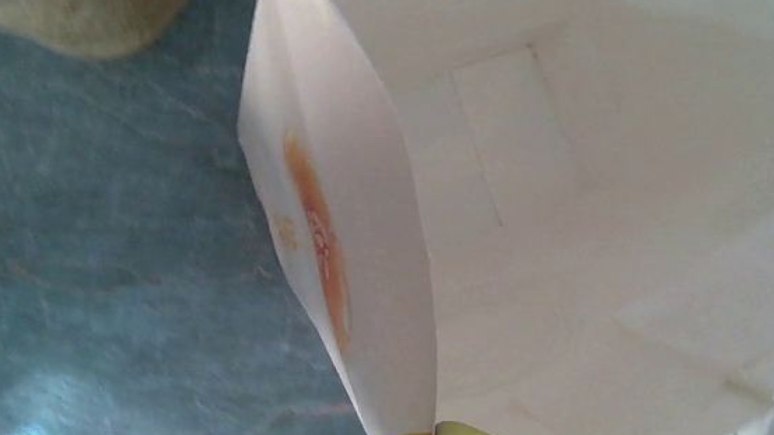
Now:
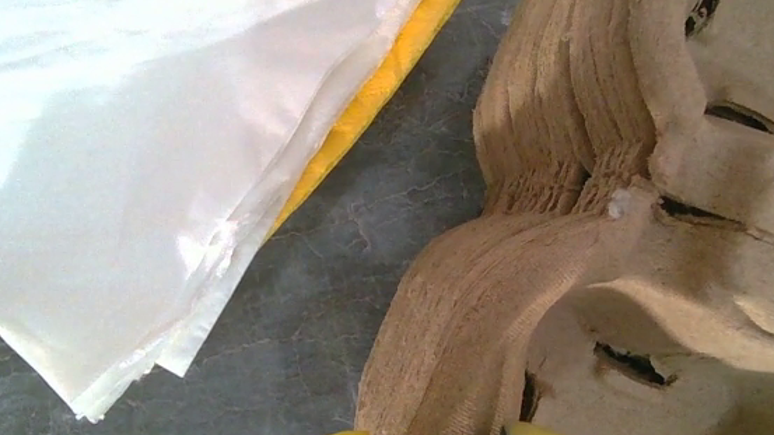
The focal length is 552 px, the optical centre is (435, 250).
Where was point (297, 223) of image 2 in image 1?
out of view
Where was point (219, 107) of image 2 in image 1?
out of view
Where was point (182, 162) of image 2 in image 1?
out of view
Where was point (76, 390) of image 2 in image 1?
out of view
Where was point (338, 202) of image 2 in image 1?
out of view
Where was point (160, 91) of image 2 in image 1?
out of view
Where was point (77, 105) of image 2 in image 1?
out of view
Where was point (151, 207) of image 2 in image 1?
out of view
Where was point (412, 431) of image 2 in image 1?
moved
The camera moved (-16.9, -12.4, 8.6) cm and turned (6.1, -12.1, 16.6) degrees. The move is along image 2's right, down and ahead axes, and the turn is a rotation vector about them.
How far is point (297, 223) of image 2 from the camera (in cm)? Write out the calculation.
Same point in image 1: out of view, so can't triangulate
Estimated depth ≈ 23.2 cm
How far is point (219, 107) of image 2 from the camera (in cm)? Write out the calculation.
Same point in image 1: out of view, so can't triangulate
Estimated depth ≈ 17.0 cm
